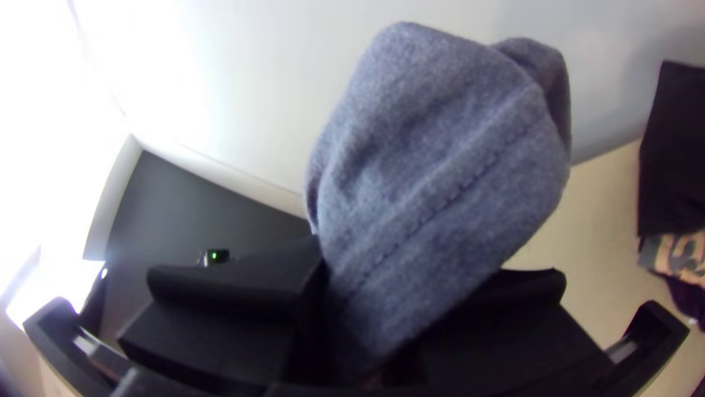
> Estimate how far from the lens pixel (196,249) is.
155.5 centimeters
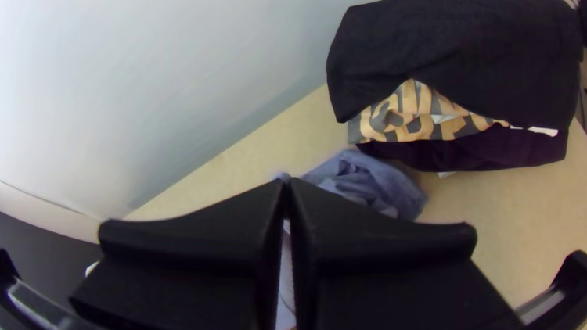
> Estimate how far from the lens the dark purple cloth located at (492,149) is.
25.4 centimeters
